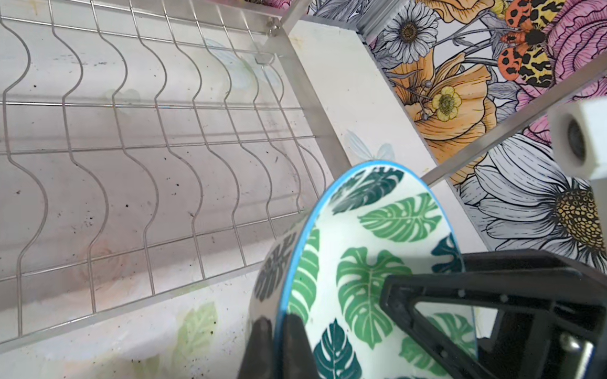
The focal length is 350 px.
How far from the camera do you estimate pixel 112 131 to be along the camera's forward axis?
0.321 m

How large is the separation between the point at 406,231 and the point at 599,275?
7.4 centimetres

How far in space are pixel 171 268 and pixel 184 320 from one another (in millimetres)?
41

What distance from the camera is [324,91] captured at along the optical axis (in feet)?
1.851

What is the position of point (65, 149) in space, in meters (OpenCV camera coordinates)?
(-0.207, -0.033, 0.290)

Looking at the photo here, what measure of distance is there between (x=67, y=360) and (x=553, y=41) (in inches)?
29.32

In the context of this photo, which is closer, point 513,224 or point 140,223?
point 140,223

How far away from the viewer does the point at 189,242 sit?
12.82 inches

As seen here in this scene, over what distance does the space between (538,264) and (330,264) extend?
97mm

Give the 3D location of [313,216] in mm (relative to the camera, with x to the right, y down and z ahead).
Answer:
(2, 7, 111)

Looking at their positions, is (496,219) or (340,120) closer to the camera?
(340,120)

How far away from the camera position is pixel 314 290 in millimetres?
169

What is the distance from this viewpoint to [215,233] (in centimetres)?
34.5

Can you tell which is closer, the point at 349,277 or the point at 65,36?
the point at 349,277

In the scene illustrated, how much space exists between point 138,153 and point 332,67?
0.395 meters

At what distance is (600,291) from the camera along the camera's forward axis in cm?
14.0

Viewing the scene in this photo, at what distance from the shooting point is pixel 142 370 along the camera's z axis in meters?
0.268

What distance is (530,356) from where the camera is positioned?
0.504 feet

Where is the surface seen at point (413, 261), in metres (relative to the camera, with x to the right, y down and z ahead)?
(0.053, 0.032, 0.184)

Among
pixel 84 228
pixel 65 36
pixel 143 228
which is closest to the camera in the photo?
pixel 84 228

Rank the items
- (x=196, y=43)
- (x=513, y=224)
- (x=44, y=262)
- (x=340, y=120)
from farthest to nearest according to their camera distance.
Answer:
1. (x=513, y=224)
2. (x=340, y=120)
3. (x=196, y=43)
4. (x=44, y=262)

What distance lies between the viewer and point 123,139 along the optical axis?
0.326m

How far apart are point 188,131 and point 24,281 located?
190 mm
